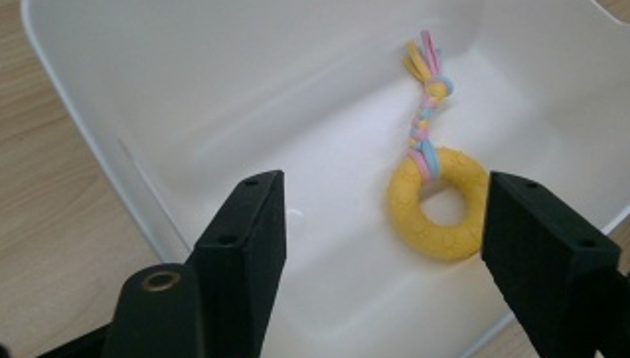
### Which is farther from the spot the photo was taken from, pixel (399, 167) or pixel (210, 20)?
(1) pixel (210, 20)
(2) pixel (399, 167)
2

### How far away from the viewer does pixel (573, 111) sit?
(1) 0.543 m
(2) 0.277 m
2

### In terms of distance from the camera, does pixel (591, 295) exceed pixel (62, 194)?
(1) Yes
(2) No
2

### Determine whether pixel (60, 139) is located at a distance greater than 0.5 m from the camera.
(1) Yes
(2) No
2

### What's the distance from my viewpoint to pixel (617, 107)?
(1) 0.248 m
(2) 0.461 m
1

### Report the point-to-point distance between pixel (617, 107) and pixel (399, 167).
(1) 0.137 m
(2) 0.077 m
1

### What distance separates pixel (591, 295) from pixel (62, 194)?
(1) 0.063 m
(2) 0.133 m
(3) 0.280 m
3

